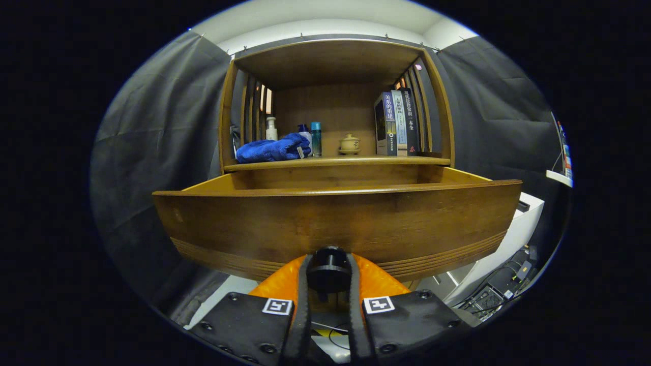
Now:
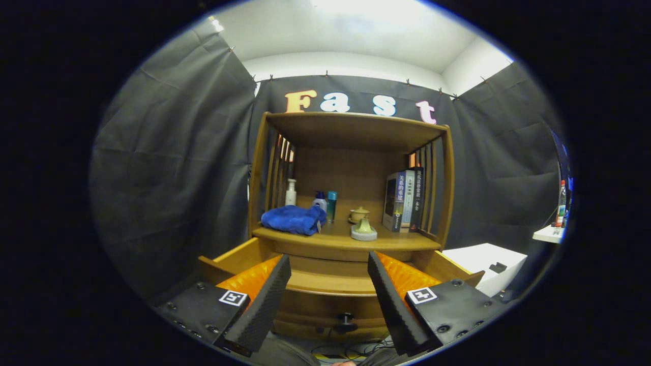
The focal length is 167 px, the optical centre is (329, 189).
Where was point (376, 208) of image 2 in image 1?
[367, 138]
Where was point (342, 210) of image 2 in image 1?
[329, 143]
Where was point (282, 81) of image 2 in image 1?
[256, 48]
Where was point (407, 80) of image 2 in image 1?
[385, 35]
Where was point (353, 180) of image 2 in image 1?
[338, 113]
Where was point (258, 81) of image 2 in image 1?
[232, 54]
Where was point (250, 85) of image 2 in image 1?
[225, 58]
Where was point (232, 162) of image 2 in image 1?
[213, 127]
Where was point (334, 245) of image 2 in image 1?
[317, 161]
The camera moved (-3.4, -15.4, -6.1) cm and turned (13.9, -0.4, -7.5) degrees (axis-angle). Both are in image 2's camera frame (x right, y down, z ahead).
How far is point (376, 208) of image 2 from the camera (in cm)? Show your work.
Match in image 1: (367, 138)
Lens distortion: too large to triangulate
Depth ~ 77.1 cm
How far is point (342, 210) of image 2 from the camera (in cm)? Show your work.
Match in image 1: (329, 143)
Lens distortion: too large to triangulate
Depth ~ 78.7 cm
